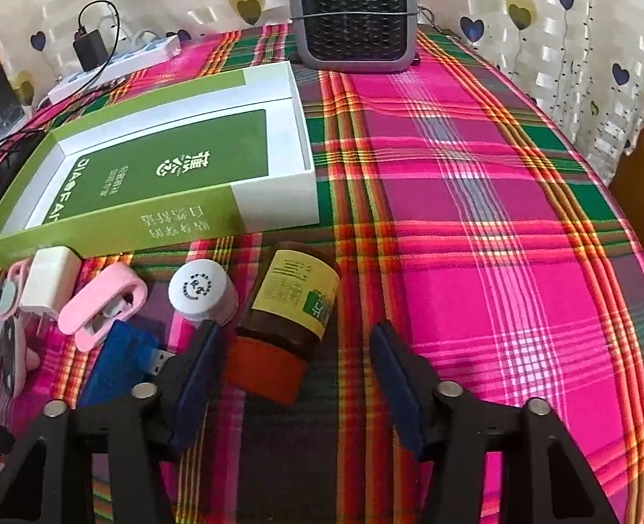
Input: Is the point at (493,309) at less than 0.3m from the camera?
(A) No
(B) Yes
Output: (B)
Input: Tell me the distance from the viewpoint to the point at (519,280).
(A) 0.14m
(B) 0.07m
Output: (A)
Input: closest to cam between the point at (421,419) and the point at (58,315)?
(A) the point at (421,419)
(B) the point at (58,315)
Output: (A)
